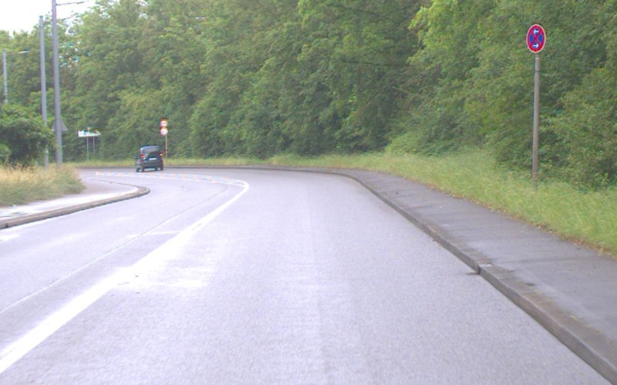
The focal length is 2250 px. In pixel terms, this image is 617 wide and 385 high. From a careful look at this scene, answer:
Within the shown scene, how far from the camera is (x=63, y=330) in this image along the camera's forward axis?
17366mm

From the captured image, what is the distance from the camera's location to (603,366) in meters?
14.0

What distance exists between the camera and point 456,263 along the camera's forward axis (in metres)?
24.8

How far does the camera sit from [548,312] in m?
17.6

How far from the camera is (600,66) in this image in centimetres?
4615

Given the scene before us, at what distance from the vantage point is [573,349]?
14901 mm

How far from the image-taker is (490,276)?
877 inches

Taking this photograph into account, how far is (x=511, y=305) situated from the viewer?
18722mm
